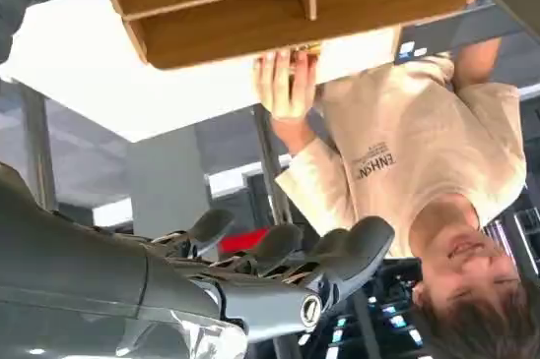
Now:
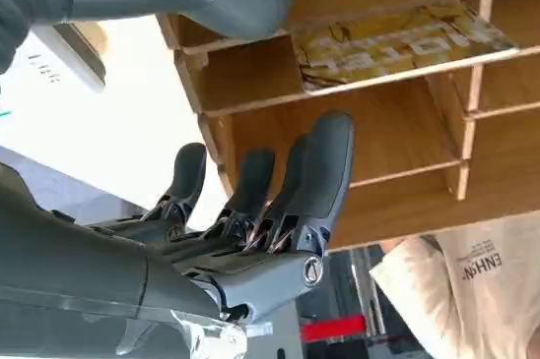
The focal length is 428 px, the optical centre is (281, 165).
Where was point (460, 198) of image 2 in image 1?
[313, 18]
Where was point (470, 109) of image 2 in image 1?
out of view
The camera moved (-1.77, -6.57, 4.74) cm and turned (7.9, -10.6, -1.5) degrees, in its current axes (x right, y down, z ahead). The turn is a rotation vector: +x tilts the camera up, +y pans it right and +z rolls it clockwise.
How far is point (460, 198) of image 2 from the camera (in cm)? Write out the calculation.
Match in image 1: (313, 18)
Lens distortion: small
Corrected for the turn = (313, 18) rotated by (-7.9, 10.6, 1.5) degrees = (395, 80)
Disparity in y = 80 − 198 = -118 px
Pixels from centre = 80 − 165 = -85 px
Depth = (focal length × move down − pixels from centre × move ahead) ÷ disparity = (428 × (-6.57) − (-85) × 4.74) ÷ (-118) = (-2811.96 − (-402.9)) ÷ (-118) = -2409.06 ÷ (-118) = 20.4 cm
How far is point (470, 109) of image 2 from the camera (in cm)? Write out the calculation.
Match in image 1: out of view, so can't triangulate
Estimated depth ≈ 16.9 cm
